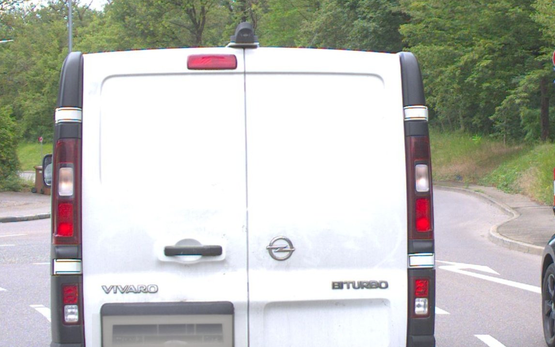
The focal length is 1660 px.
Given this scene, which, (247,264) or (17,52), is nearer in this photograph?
(247,264)

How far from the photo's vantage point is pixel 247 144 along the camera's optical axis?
293 inches

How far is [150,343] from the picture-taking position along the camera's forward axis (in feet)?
24.3

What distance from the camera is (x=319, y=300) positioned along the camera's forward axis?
747cm

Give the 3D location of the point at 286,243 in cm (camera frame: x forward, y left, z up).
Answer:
(744, -4, -31)

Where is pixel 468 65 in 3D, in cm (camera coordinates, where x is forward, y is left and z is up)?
(5431, -628, 355)

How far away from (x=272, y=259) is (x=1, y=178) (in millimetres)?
42278

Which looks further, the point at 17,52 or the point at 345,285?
the point at 17,52

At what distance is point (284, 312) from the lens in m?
7.43

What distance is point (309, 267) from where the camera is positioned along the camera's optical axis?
7.44 meters

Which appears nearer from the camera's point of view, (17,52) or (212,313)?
(212,313)

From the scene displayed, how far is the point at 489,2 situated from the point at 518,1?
262 centimetres

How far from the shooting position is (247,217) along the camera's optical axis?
746cm

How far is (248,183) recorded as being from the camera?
745 centimetres

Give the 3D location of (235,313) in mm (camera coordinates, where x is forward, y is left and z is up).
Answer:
(7590, 189, -633)

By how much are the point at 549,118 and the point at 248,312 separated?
58700 mm

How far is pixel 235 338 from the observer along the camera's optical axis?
24.1 ft

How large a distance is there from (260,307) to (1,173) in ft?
139

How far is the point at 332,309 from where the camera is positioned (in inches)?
294

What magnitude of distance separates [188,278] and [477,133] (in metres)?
59.2

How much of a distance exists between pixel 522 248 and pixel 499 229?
5.03 metres
